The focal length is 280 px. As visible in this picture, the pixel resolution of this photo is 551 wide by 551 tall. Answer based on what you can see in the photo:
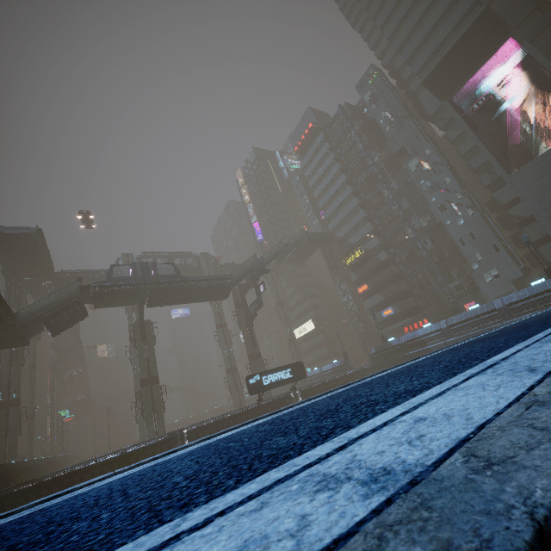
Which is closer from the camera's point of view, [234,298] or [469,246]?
[469,246]

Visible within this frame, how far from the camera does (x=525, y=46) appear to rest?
1265 inches

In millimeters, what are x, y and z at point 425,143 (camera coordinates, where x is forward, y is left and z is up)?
(43781, -23874, 21001)

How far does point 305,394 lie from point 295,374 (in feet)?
12.7

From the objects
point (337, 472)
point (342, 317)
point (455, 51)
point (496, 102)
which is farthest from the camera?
point (342, 317)

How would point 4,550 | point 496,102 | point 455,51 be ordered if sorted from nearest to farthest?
point 4,550 → point 455,51 → point 496,102

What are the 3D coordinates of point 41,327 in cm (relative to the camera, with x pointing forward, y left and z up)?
(3195, 2711, -604)

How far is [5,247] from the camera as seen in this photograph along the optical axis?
38031 millimetres

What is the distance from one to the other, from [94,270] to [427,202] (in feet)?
195

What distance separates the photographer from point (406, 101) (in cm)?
5675

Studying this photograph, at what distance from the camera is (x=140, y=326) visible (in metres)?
38.4

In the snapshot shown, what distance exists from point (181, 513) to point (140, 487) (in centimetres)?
123

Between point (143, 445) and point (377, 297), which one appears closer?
point (143, 445)

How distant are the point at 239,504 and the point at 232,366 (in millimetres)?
55092

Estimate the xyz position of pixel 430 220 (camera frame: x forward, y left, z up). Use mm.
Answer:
(43875, -24748, 8706)

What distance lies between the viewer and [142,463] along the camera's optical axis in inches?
153

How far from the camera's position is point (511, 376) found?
5.33 feet

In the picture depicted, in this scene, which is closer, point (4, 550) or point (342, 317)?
point (4, 550)

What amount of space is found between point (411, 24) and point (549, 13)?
15.7 metres

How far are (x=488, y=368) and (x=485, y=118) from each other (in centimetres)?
6838

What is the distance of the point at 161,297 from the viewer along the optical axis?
37.3 meters

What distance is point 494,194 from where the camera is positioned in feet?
124

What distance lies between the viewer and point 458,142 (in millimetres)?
41656
